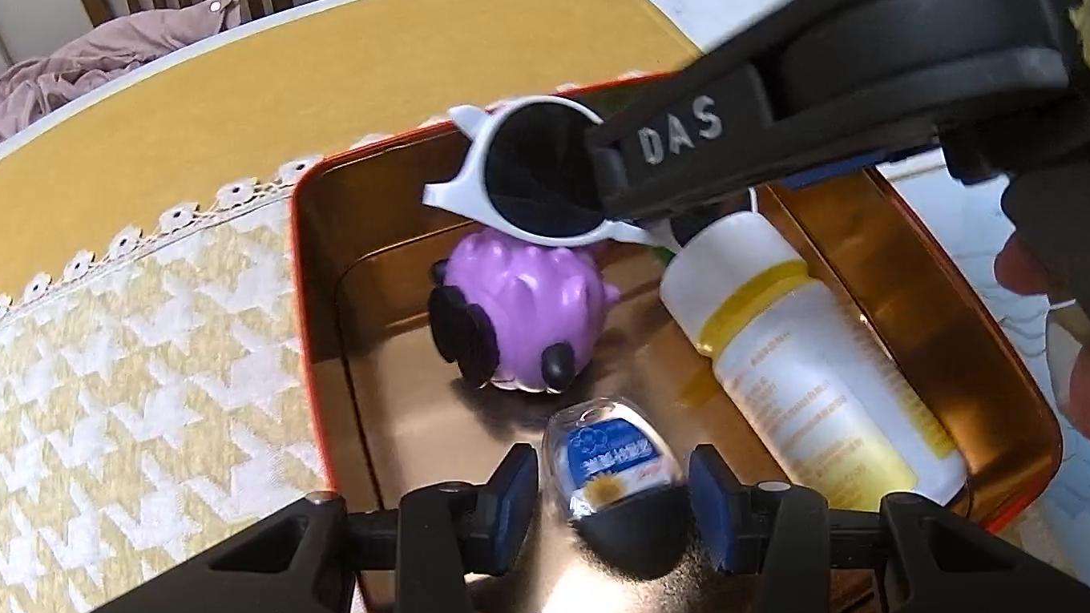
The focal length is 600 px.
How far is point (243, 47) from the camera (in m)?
0.314
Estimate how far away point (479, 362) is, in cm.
17.1
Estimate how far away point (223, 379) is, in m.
0.197
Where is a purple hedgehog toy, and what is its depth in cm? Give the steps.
Pixel: (514, 311)
Opposite edges: (429, 296), (599, 332)
Apparent size = √((599 - 429)² + (332 - 296)²) = 174 px
Actual size ≈ 5.2 cm
Distance from the camera = focal length × actual size / apparent size = 600 × 5.2 / 174 = 17.9 cm
